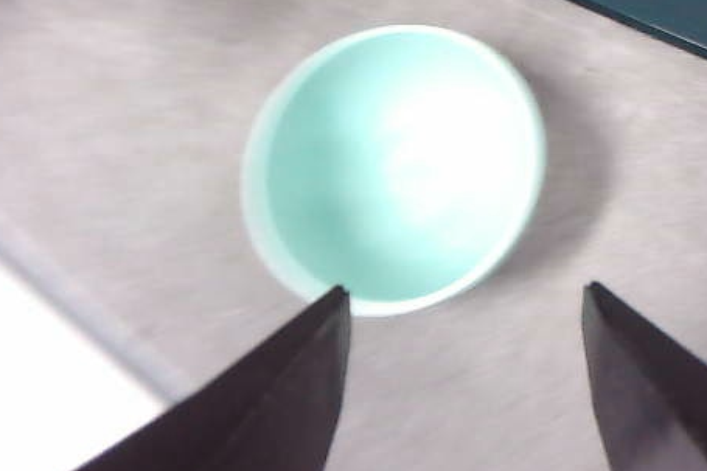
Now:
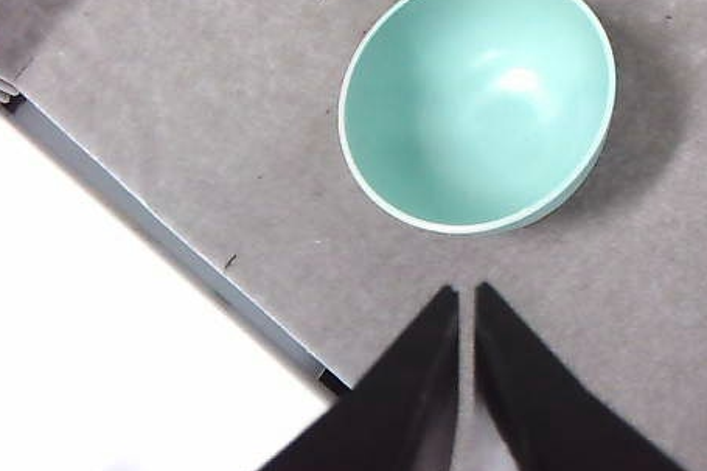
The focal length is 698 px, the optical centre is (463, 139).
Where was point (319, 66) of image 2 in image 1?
[230, 119]
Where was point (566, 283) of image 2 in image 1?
[496, 353]
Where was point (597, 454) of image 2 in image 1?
on the gripper
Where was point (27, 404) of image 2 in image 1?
out of view
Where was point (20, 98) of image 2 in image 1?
out of view
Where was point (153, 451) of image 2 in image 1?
out of view
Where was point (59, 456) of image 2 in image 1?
out of view
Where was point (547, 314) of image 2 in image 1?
[478, 387]
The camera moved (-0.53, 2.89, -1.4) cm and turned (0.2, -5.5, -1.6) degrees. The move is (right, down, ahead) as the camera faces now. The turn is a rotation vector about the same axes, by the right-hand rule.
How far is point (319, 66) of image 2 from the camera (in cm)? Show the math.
Same point in image 1: (230, 119)
Lens distortion: small
Without the rotation = (230, 119) rotated by (-0.2, 5.5, 1.6) degrees = (303, 117)
Parallax in y = 117 - 66 = 51 px
Pixels from centre = 117 - 139 = -22 px
Depth = (focal length · move down - pixels from centre · move ahead) / parallax = (698 · 2.89 - (-22) · (-1.4)) / 51 = (2017.22 - 30.8) / 51 = 1986.42 / 51 = 38.9 cm
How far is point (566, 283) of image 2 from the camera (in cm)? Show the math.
Same point in image 1: (496, 353)
Lens distortion: small
Without the rotation = (496, 353) rotated by (-0.2, 5.5, 1.6) degrees = (558, 359)
Parallax in y = 359 - 283 = 76 px
Pixels from centre = 359 - 139 = 220 px
Depth = (focal length · move down - pixels from centre · move ahead) / parallax = (698 · 2.89 - 220 · (-1.4)) / 76 = (2017.22 - (-308)) / 76 = 2325.22 / 76 = 30.6 cm
